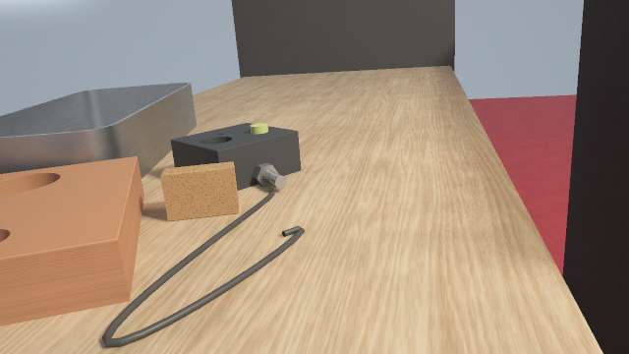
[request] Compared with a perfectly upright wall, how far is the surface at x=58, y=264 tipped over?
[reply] 0 degrees
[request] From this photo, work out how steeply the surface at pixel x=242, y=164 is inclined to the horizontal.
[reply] 90 degrees
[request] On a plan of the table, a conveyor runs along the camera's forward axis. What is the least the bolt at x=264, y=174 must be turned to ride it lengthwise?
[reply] 29 degrees
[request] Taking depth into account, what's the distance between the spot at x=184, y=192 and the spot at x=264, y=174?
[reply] 8.6 centimeters
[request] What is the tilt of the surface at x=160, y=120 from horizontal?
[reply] 90 degrees
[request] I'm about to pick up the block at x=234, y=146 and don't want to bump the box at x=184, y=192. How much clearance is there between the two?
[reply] 3.3 centimeters
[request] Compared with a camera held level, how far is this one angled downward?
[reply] 17 degrees
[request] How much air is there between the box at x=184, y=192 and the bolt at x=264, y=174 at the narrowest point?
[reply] 3.7 centimeters
